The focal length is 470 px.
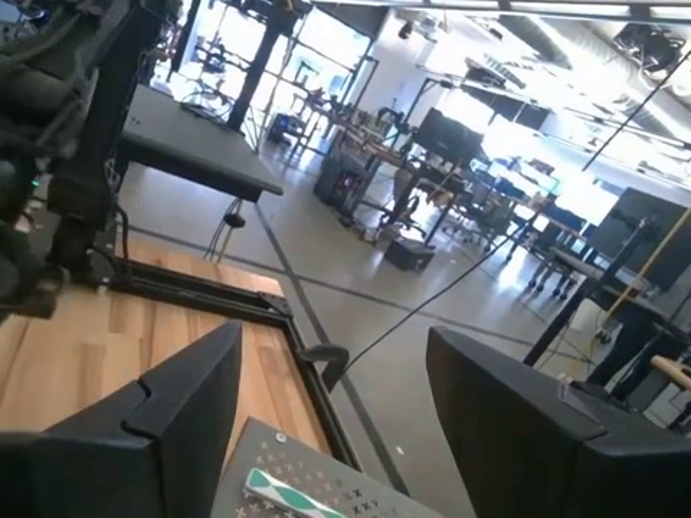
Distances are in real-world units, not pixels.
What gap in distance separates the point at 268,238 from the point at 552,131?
3.45m

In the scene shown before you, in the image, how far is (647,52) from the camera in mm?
4332

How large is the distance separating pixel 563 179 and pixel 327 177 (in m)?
2.56

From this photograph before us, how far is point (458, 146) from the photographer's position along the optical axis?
508.1cm

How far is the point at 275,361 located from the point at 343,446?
0.18 meters

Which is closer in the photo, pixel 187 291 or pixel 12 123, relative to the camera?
pixel 12 123

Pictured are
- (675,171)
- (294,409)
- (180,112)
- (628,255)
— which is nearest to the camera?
(294,409)

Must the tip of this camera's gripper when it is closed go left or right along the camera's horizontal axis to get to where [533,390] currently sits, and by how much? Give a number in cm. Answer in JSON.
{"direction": "right", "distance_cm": 2.9}

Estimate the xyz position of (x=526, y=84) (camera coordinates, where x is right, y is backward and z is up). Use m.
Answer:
(1.973, -5.346, 1.926)

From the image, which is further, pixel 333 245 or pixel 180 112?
pixel 333 245

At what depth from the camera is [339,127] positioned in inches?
215.56

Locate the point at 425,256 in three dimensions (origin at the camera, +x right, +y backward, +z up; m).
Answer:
(0.797, -4.855, 0.020)

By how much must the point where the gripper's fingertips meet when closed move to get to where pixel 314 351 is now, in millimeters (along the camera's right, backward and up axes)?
(-51, -638, -130)

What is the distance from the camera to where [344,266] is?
3994 mm

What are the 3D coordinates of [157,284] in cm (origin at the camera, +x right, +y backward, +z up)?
(-30.3, -72.5, -4.1)

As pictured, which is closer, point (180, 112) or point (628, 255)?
point (180, 112)

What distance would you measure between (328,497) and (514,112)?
5.71 meters

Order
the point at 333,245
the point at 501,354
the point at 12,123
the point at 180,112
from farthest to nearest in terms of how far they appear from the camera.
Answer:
the point at 333,245
the point at 180,112
the point at 12,123
the point at 501,354

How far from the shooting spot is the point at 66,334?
548mm

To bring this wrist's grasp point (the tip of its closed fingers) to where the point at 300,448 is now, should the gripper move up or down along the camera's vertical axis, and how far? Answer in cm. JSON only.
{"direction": "down", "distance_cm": 13.0}

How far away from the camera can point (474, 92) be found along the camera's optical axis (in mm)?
5447

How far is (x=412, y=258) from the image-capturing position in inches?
186.02

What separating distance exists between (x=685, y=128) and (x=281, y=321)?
17.932 feet

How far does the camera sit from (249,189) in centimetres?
108.2

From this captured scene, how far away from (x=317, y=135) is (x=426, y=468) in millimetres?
4122

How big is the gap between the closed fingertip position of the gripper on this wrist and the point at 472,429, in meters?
0.04

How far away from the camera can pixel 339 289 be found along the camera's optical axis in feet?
11.58
